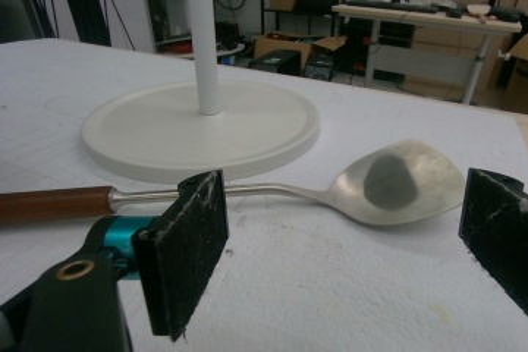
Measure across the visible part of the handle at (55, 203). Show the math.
Actual size ≈ 1.5 cm
Endpoints: (55, 190), (57, 218)
Size in pixels = √((57 − 55)² + (218 − 190)²) = 28 px
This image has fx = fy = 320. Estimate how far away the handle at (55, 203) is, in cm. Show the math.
Depth = focal length × actual size / size in pixels = 320 × 1.5 / 28 = 17.1 cm
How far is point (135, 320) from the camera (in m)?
0.14
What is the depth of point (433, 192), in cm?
20.0
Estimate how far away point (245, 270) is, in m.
0.16
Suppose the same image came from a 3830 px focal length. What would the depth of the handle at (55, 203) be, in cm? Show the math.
Depth = focal length × actual size / size in pixels = 3830 × 1.5 / 28 = 205.2 cm
